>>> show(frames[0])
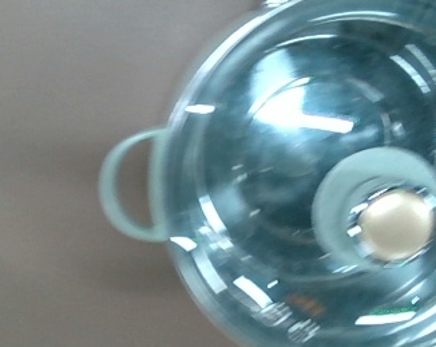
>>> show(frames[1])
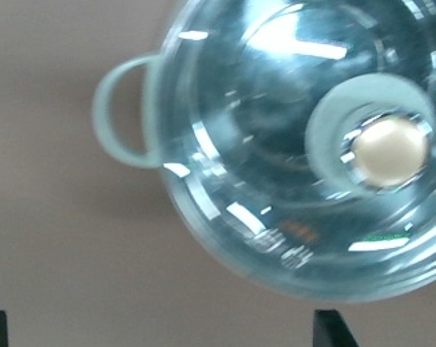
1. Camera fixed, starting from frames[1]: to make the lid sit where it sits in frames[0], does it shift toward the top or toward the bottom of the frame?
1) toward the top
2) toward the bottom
2) toward the bottom
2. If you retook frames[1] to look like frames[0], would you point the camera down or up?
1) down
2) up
2) up
